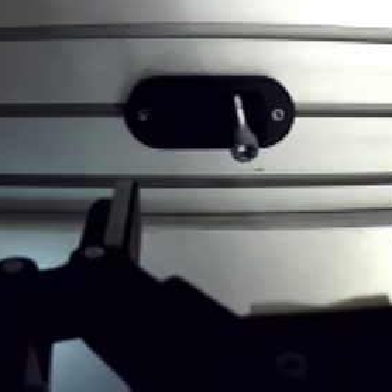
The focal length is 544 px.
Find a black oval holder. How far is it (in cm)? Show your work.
Position in the image: (189, 113)
Edge pixels: (124, 118), (293, 118)
Apparent size = 293 − 124 = 169 px
Actual size ≈ 10.4 cm
Depth = focal length × actual size / apparent size = 544 × 10.4 / 169 = 33.5 cm
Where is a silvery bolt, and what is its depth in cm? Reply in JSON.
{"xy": [243, 130], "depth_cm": 29.7}
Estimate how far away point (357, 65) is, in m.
0.330
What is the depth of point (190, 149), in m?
0.332
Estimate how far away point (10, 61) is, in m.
0.327
